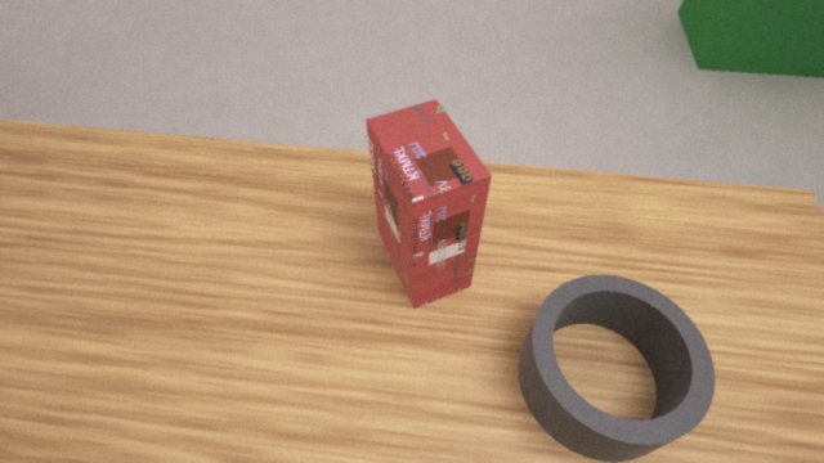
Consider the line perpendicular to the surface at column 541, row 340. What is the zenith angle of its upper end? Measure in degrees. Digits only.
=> 0
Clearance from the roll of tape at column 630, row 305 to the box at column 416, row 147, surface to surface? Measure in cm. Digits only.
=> 5
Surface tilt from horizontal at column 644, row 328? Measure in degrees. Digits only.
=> 90
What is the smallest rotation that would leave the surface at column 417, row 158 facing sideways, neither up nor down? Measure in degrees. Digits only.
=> 90
